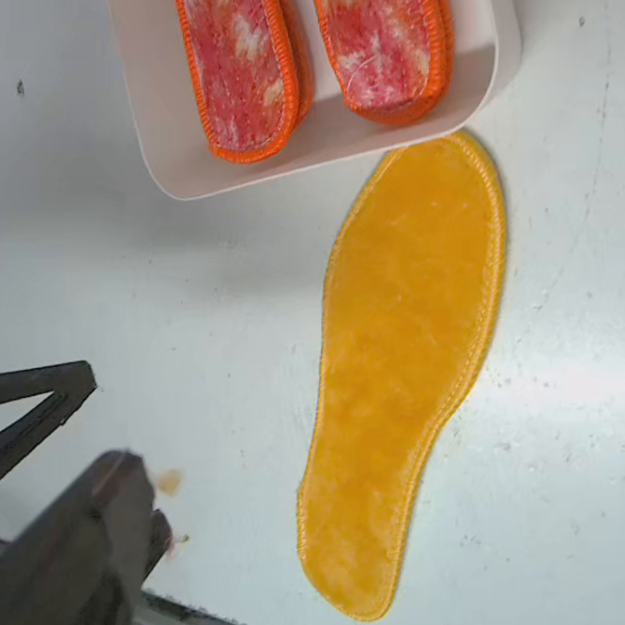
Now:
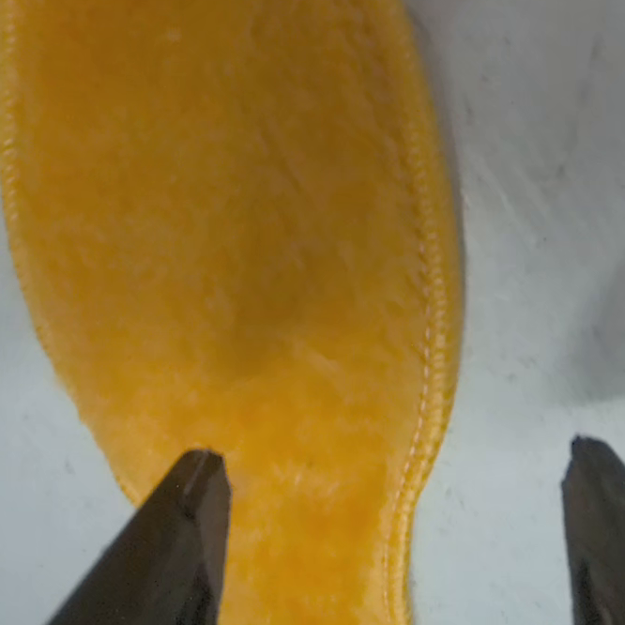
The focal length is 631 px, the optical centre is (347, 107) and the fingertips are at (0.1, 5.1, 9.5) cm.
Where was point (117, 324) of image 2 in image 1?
[344, 322]
